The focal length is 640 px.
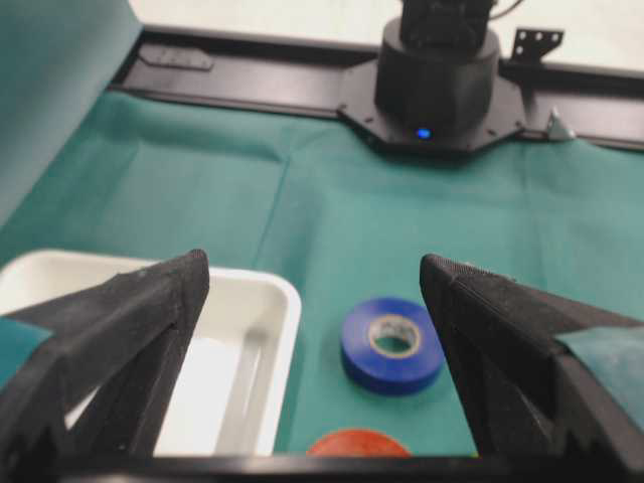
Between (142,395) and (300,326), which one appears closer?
(142,395)

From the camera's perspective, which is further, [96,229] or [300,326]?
[96,229]

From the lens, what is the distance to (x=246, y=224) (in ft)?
1.906

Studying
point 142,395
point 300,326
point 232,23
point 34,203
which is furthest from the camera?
point 232,23

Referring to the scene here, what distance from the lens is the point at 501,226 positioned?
0.585 meters

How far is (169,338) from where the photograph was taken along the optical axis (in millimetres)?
137

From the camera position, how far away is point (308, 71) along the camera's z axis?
2.640 feet

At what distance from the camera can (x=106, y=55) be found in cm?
76.1

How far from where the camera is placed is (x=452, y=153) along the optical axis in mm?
658

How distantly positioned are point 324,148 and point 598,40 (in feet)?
1.855

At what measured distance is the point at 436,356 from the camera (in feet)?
1.454

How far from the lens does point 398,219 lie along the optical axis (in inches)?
23.16

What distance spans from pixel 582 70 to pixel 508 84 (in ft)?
0.373

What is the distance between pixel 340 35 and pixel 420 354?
63.6cm

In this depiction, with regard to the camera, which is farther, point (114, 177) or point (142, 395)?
point (114, 177)

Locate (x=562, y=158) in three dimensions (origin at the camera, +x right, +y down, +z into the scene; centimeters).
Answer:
(26.2, -8.2, 66.7)

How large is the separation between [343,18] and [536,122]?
40.1cm

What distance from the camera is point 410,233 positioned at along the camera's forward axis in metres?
0.574

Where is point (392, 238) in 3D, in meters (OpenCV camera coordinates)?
(0.072, 0.002, 0.568)

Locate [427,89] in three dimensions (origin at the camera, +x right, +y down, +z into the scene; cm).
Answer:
(11.9, -15.2, 66.0)

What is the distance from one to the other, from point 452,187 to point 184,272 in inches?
20.41

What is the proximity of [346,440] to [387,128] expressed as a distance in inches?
14.85

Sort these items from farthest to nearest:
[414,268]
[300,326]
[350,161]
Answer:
1. [350,161]
2. [414,268]
3. [300,326]
